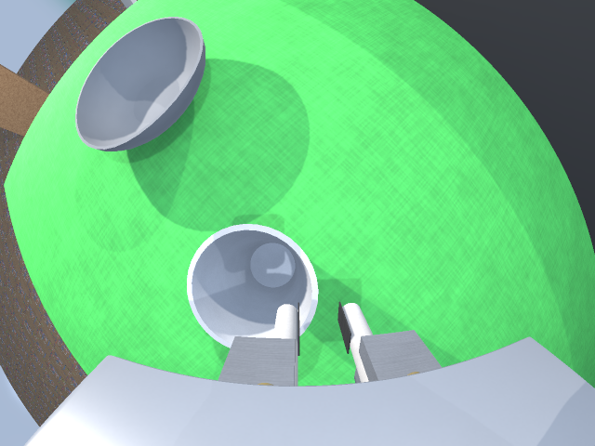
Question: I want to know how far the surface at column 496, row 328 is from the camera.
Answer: 21.6 cm

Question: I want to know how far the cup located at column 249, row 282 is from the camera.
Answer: 20.1 cm

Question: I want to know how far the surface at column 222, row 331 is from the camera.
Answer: 12.0 cm

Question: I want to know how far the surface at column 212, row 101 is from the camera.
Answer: 23.1 cm

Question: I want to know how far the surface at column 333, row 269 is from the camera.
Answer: 22.2 cm

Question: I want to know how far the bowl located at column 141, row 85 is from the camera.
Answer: 22.9 cm

